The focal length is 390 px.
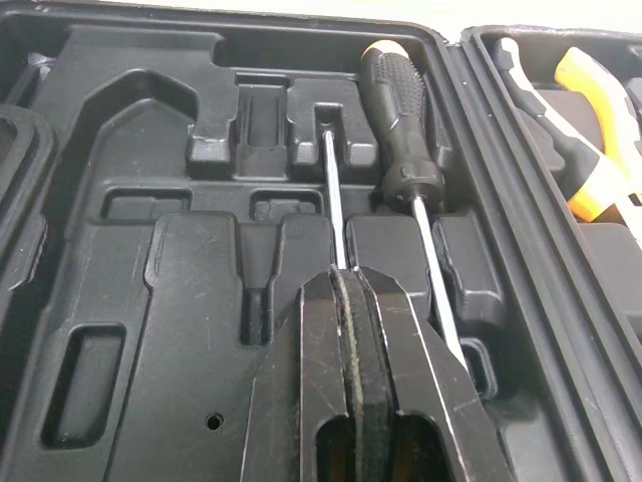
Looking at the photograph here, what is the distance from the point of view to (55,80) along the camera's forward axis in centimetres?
14.2

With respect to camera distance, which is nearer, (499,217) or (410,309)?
(410,309)

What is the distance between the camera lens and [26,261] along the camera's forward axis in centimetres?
10.2

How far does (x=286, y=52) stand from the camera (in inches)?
6.71

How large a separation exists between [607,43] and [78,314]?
235mm

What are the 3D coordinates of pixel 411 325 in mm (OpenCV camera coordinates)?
(16, 15, 71)

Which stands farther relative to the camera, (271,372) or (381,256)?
(381,256)

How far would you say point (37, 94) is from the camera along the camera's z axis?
0.450ft

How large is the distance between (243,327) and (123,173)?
0.07 m

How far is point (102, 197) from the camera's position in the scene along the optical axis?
129mm

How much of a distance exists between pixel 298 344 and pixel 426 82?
0.13 m

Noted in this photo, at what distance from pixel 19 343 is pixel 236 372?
5.6 centimetres

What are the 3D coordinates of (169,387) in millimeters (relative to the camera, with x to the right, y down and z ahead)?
(-35, 33, 90)

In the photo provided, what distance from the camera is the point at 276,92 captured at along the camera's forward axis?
0.557ft

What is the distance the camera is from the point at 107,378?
0.334 ft

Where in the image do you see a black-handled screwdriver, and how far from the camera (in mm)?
[402, 109], 143 mm

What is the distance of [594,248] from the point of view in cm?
11.5
